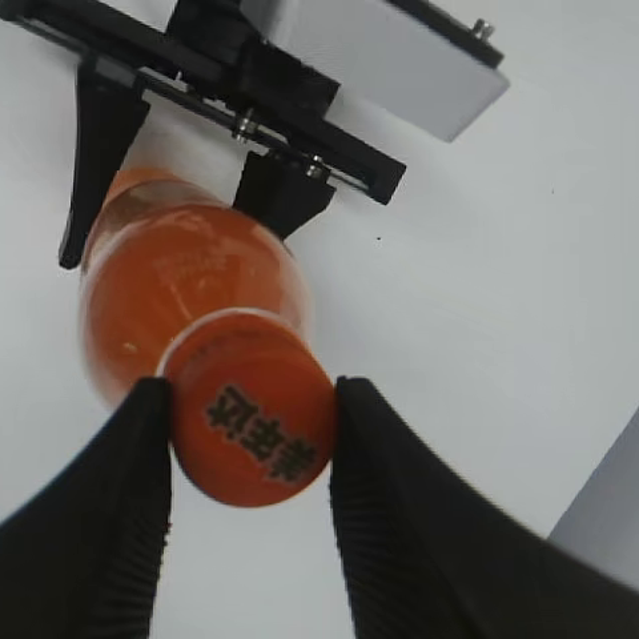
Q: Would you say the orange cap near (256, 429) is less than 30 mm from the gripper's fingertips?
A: Yep
